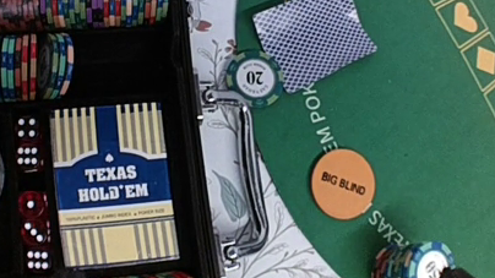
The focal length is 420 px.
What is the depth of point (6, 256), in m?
0.194
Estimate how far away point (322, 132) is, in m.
0.288
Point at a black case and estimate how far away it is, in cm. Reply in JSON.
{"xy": [139, 63], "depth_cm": 24.8}
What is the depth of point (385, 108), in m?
0.309
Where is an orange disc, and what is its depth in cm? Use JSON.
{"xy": [343, 176], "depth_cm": 28.2}
